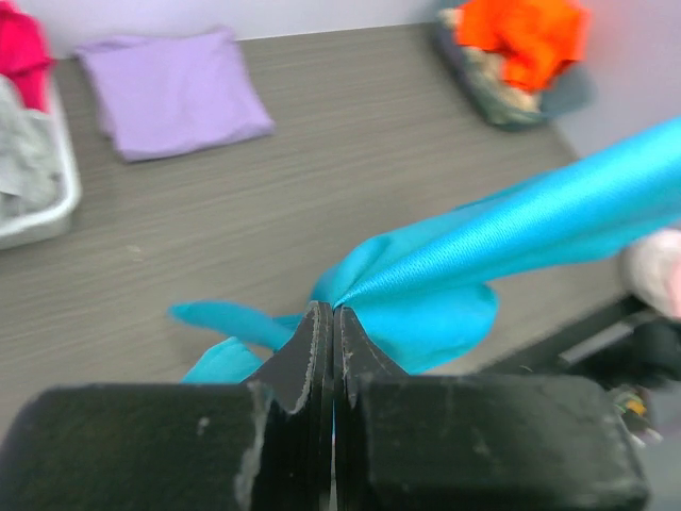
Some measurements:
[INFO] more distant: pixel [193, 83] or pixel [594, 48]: pixel [594, 48]
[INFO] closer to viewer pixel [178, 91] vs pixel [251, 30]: pixel [178, 91]
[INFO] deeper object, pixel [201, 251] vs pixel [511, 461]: pixel [201, 251]
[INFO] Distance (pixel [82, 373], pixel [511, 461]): 57 cm
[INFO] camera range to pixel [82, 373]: 49 cm
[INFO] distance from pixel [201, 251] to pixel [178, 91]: 27 cm
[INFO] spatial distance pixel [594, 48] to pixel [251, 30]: 67 cm
